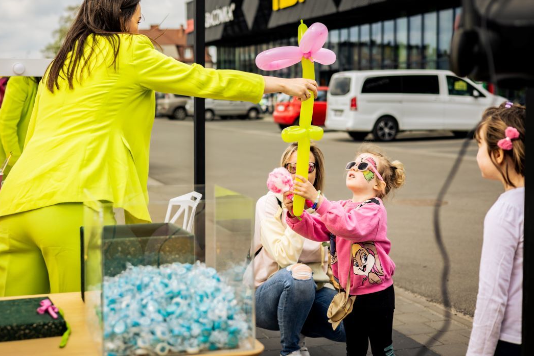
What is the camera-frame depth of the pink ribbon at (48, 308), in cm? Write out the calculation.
Edge pixels: (36, 308), (58, 315)
Physical size across the view ≈ 6.8 cm
Size in the image = √((58 − 36)² + (315 − 308)²) = 23 px
Focal length ≈ 660 px
Distance from the camera = focal length × physical size / size in the image = 660 × 6.8 / 23 = 195.1 cm
